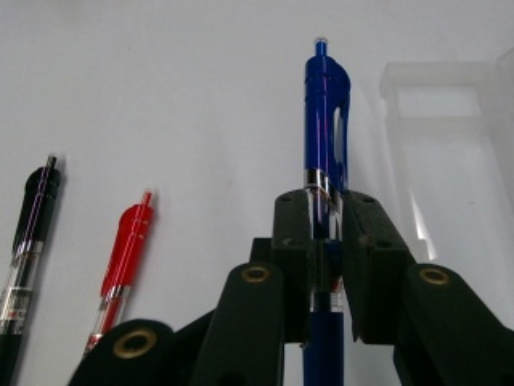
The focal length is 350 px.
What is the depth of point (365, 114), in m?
0.229
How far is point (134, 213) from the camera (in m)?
0.188
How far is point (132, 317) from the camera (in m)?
0.177
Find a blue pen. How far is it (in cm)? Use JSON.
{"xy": [328, 82], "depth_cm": 10.7}
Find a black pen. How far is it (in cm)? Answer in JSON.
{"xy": [42, 185], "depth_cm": 19.3}
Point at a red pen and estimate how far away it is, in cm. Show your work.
Position in the image: (137, 217)
Endpoints: (106, 271), (134, 278)
Apparent size = sqrt((134 - 106)^2 + (278 - 271)^2) = 29 px
True size: about 1.5 cm
Depth = focal length * true size / apparent size = 350 * 1.5 / 29 = 18.1 cm
